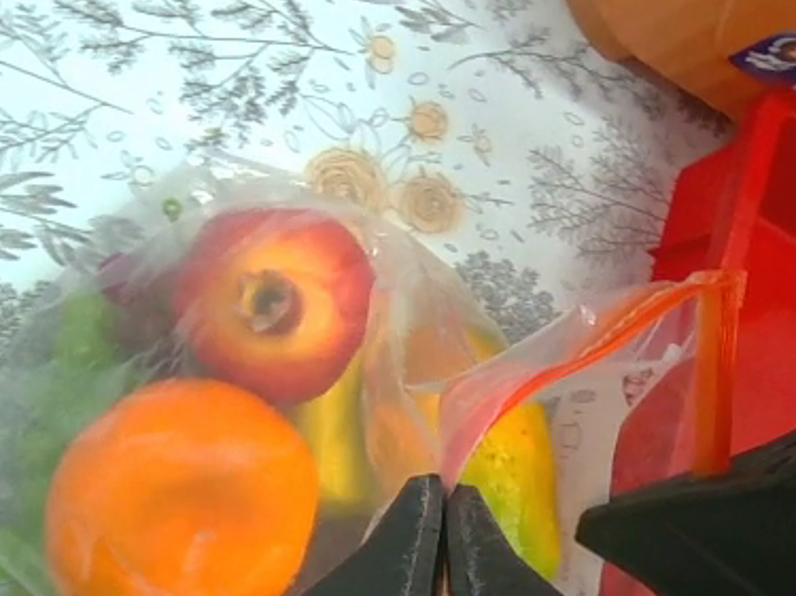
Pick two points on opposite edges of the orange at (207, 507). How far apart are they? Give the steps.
Physical size ≈ 7.7 cm
Endpoints: (47, 507), (315, 507)
Size in pixels = 315 - 47 = 268 px
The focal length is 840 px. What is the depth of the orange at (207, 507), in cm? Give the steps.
Distance = focal length · physical size / size in pixels = 840 · 7.7 / 268 = 24.1 cm
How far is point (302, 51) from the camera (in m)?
0.36
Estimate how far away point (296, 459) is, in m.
0.26
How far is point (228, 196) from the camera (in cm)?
34.2
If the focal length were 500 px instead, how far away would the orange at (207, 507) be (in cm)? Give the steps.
Distance = focal length · physical size / size in pixels = 500 · 7.7 / 268 = 14.4 cm
